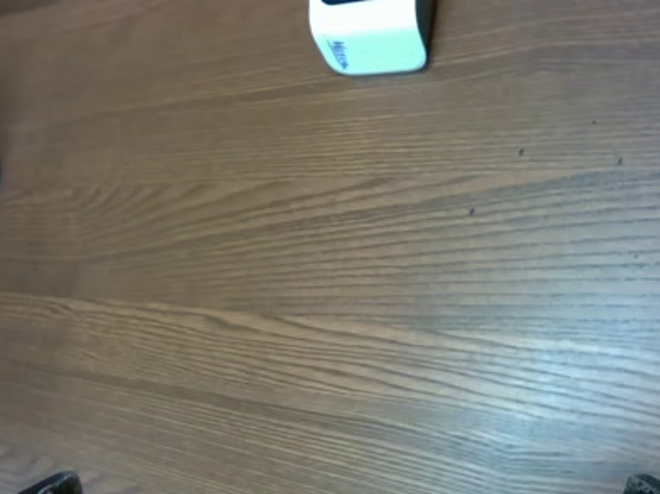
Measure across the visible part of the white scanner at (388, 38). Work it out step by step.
Physical size ~ 9.2 cm
Endpoints: (313, 38), (429, 38)
Size in pixels = 429 - 313 = 116 px
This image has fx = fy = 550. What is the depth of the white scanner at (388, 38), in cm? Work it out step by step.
Depth = focal length * physical size / size in pixels = 550 * 9.2 / 116 = 43.6 cm
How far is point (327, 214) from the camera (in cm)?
46.4
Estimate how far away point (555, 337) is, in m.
0.370
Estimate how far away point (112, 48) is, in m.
0.630
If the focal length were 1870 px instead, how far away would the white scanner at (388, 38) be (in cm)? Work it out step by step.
Depth = focal length * physical size / size in pixels = 1870 * 9.2 / 116 = 148.3 cm
